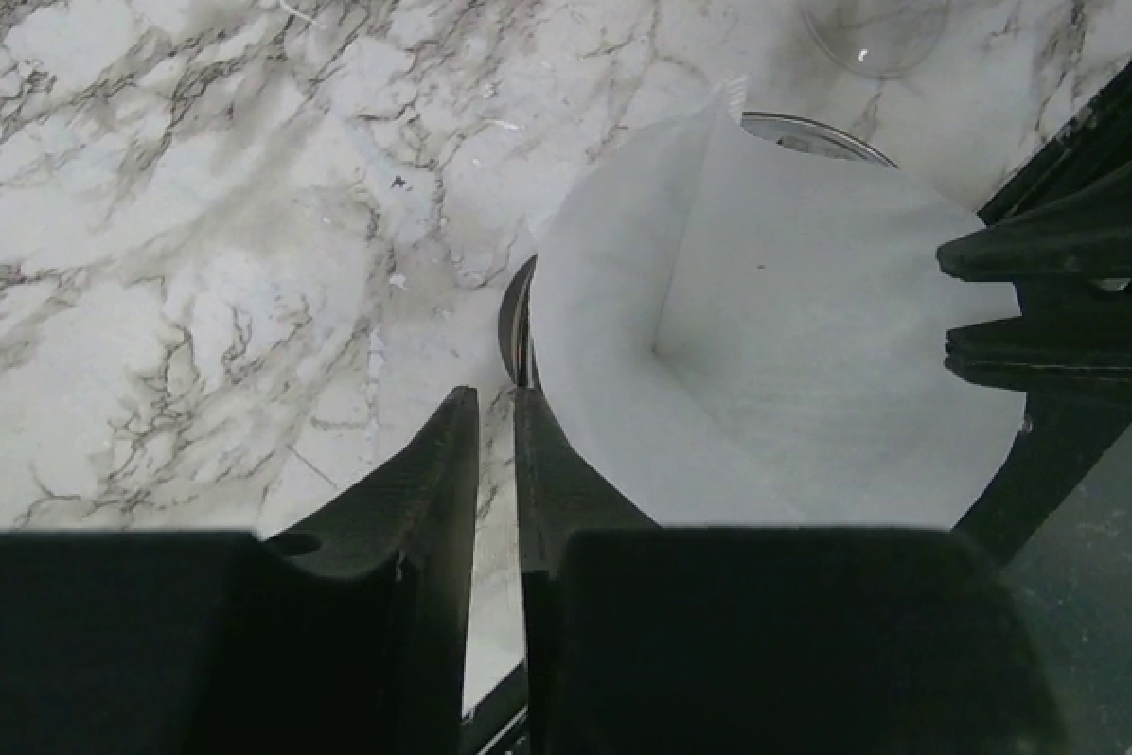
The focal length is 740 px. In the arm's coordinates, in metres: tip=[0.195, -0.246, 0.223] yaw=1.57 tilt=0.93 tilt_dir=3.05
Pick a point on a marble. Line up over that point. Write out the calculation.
Marble: at (264, 106)
Spot straight below the gripper: (467, 372)
Offset right in the image ≈ -0.096 m
Offset up in the image ≈ 0.126 m
Image right, in the arm's axes = (cos(yaw), sin(yaw)) = (cos(1.57), sin(1.57)) = (0.001, 1.000)
Image up, in the arm's axes = (-sin(yaw), cos(yaw)) = (-1.000, 0.001)
Move = offset right × image right + offset up × image up = -0.096 × (0.001, 1.000) + 0.126 × (-1.000, 0.001) = (-0.126, -0.096) m
New position = tip + move = (0.195, -0.246) + (-0.126, -0.096) = (0.069, -0.342) m
Length of the move = √((-0.126)² + (-0.096)²) = 0.158 m
Lined up already (within 0.02 m)? 0.158 ≥ 0.02, so no
